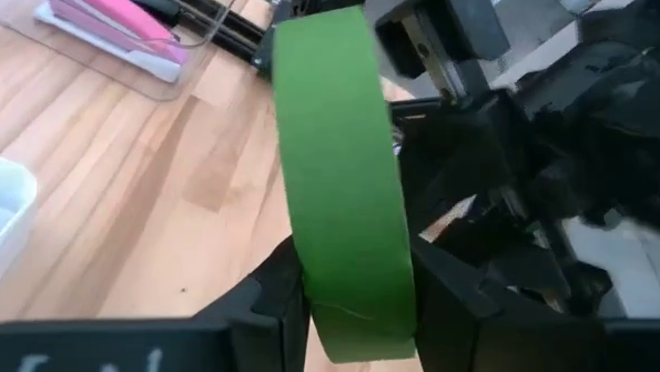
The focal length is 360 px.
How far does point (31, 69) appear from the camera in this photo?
1.256ft

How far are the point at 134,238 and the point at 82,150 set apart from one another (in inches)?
4.38

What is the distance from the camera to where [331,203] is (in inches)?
3.02

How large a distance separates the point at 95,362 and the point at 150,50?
475 millimetres

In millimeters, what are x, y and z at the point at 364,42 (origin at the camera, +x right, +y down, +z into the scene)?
(8, -34, 85)

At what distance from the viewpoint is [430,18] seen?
0.144m

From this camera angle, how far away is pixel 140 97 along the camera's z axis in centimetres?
43.7

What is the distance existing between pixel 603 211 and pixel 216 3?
58.5 centimetres

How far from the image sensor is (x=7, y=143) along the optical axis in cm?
33.7

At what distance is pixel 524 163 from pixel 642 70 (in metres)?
0.060

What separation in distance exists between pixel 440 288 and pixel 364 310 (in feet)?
0.066

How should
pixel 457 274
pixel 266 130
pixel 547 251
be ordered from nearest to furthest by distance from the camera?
pixel 457 274 → pixel 547 251 → pixel 266 130

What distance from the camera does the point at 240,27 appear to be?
0.569 m

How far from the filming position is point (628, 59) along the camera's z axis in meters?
0.153

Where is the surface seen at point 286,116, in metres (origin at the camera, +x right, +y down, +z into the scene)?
(-0.010, -0.015, 0.079)

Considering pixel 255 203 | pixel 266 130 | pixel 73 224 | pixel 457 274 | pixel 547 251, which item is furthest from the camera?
pixel 266 130

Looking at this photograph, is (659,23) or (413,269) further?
(659,23)

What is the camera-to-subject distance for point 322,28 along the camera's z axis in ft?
0.295

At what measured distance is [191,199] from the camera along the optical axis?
41.0 centimetres

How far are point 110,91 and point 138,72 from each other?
0.046 m

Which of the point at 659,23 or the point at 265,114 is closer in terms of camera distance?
the point at 659,23

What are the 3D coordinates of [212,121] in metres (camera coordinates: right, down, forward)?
(-0.157, -0.086, 0.477)

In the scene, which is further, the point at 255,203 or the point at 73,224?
the point at 255,203
